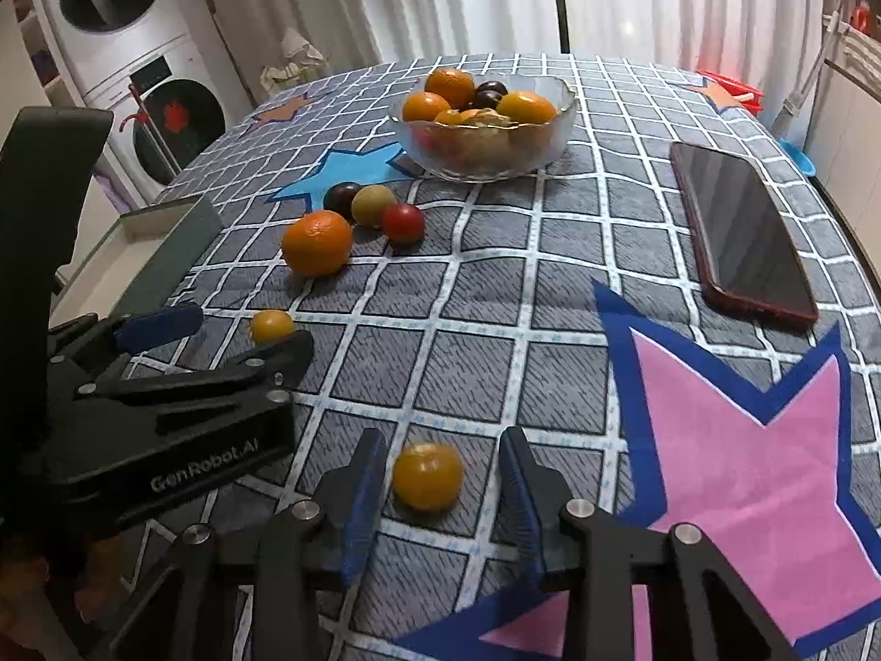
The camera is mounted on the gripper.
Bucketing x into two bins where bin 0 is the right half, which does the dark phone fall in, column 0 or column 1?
Column 0

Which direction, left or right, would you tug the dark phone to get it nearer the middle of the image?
Left

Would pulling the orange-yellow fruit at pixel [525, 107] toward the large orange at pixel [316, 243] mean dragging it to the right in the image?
No

